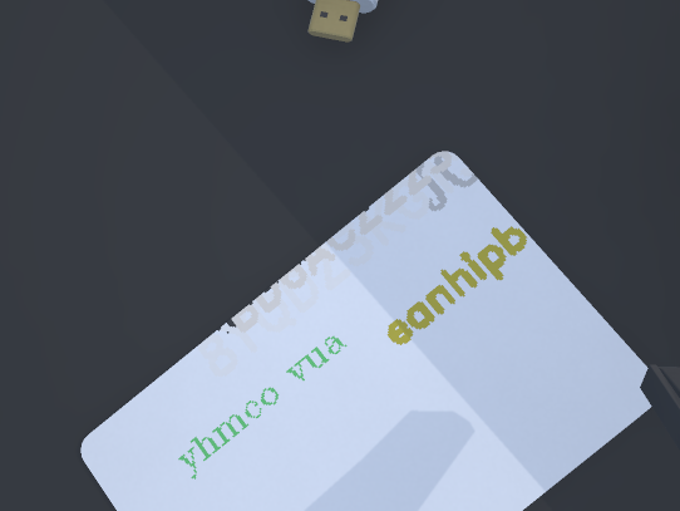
The card on the left side of the tool? Yes or no? no
The point at (379,39) on the left side of the tool? Yes or no? no
what correction lines the end effector up with the point at (285,476)? horizontal and vertical 0.1 cm to the left, 3.2 cm down
What movement along the gripper's own three axes takes its tips to the point at (256,155)? 0.8 cm to the left, 1.2 cm up, 4.2 cm forward
In the direction the gripper is pointing, how far off is the card? 1.6 cm
Distance from the jaw tips to the point at (379,39) along the approach axis? 5.4 cm
For the card, give the up-or-down offset from the gripper's boresight in the wrist image. 1.7 cm down
How far should the end effector advance along its axis to be level with the point at (285,476)? 0.6 cm
